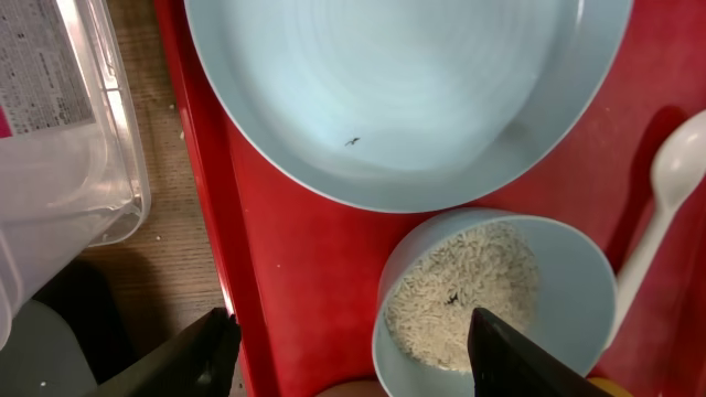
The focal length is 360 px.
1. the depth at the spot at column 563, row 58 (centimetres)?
16.4 centimetres
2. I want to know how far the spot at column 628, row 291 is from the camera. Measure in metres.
0.215 metres
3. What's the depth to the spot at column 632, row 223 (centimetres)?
21.2 centimetres
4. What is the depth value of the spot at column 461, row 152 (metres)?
0.182 metres
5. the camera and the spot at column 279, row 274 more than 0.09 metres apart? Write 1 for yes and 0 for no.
1
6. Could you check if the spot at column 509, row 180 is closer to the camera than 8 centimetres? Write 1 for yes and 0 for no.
0
